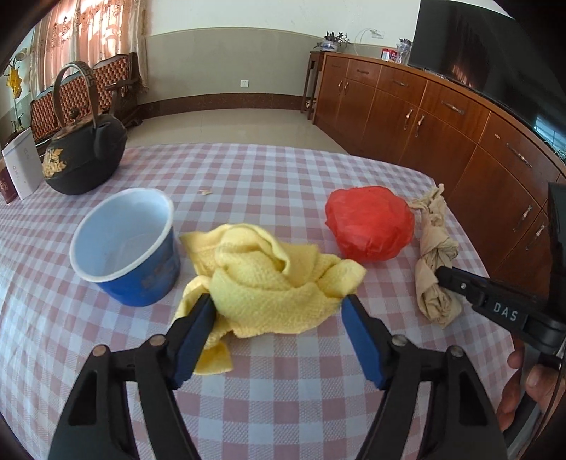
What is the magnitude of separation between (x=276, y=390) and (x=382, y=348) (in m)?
0.07

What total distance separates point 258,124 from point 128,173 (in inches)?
68.91

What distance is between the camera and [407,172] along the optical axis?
0.33m

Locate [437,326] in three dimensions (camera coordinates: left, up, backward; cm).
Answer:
(-13.8, -7.3, -13.7)

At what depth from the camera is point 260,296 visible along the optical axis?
0.312 ft

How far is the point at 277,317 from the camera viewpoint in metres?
0.10

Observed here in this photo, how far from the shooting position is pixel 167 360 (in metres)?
0.06

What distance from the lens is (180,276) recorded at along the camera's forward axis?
0.505 feet

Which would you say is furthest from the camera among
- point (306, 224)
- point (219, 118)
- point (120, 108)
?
point (219, 118)

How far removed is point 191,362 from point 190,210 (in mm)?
162

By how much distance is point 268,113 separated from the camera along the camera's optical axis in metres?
2.02

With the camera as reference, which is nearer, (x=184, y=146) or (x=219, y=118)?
(x=184, y=146)

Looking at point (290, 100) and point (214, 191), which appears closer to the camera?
point (214, 191)

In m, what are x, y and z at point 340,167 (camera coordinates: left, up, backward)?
(-0.094, 0.109, -0.296)

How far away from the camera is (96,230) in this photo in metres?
0.12

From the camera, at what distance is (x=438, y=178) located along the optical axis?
2.550ft

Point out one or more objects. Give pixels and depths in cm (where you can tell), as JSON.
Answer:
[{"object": "white box", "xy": [21, 166]}, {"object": "red plastic bag", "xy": [370, 226], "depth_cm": 14.1}, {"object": "blue cup", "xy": [123, 247], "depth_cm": 16.3}, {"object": "small scrap", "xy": [204, 192], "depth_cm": 22.3}, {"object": "checked tablecloth", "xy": [283, 389], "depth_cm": 10.7}, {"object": "crumpled yellow cloth", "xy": [269, 282], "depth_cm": 9.8}]

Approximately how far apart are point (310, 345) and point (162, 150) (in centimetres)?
34.4
